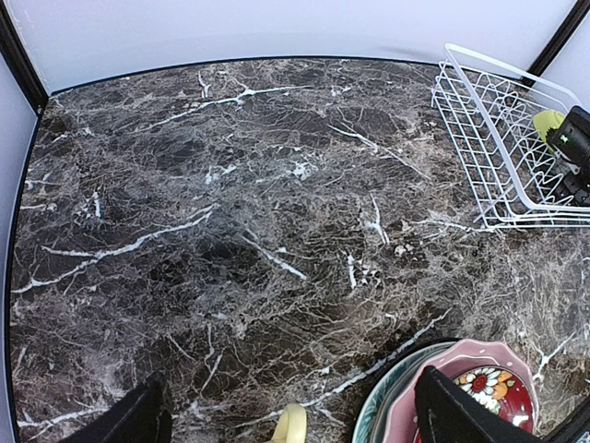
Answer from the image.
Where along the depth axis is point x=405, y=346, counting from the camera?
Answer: It's roughly 12.5 inches from the lens.
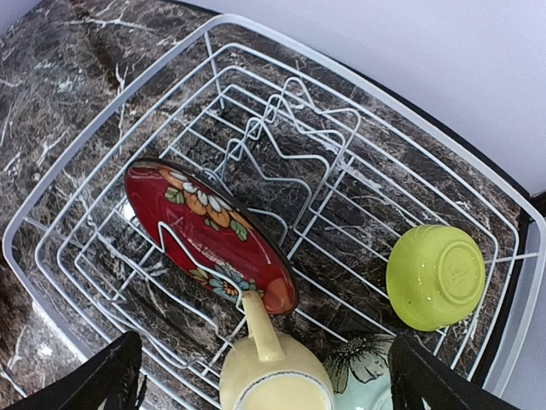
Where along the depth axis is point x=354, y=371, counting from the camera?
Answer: It's roughly 7.9 inches from the lens.
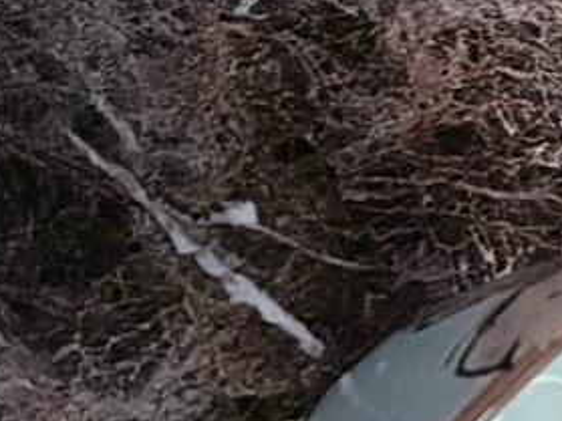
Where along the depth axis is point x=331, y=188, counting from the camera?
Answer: It's roughly 7.0 inches from the lens.
